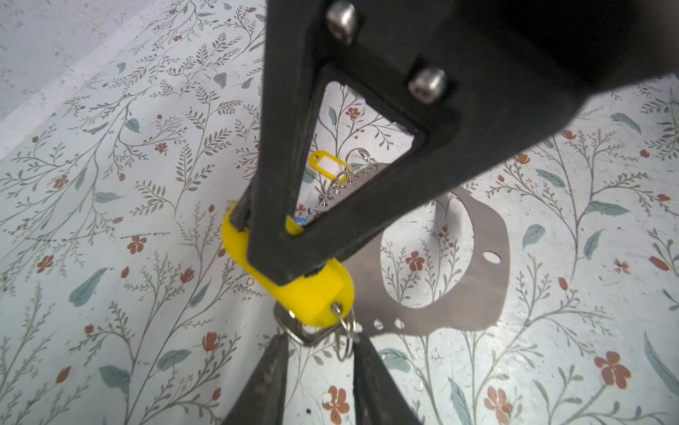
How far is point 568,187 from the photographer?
201mm

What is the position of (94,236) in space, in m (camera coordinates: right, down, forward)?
(-0.205, 0.022, 0.218)

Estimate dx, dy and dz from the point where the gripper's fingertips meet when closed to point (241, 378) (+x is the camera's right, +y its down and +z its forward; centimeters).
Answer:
(-5.1, 5.3, 6.4)

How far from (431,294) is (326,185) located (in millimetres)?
119

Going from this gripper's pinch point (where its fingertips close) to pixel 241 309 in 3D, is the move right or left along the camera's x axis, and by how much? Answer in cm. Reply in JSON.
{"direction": "left", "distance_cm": 5.7}

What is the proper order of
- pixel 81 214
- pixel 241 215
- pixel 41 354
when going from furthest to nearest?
pixel 81 214 → pixel 41 354 → pixel 241 215

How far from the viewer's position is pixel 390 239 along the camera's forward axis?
0.634ft

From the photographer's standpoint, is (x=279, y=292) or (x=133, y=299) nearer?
(x=279, y=292)

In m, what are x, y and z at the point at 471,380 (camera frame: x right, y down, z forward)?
(0.095, 0.098, 0.147)

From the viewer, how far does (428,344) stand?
158mm

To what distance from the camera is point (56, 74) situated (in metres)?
0.344

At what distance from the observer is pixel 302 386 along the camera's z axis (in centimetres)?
6.6

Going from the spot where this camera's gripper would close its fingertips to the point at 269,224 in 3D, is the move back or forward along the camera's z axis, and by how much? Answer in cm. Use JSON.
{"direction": "back", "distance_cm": 2.6}

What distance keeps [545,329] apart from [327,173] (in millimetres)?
192

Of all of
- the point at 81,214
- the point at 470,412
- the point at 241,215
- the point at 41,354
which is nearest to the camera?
the point at 241,215

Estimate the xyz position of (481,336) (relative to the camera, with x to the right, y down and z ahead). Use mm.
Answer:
(108, 78, 157)

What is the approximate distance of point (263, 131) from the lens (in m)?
0.060

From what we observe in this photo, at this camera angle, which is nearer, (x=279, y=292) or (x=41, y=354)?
(x=279, y=292)

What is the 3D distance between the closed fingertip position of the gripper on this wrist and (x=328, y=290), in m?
0.034

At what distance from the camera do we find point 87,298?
192mm

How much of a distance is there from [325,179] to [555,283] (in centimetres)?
18.8

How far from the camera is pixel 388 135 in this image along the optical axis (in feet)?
0.800

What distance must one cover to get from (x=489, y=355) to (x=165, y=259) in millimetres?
249

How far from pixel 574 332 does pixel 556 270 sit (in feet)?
0.126

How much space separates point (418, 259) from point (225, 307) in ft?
0.496

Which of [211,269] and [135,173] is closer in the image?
[211,269]

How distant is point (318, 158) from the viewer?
237mm
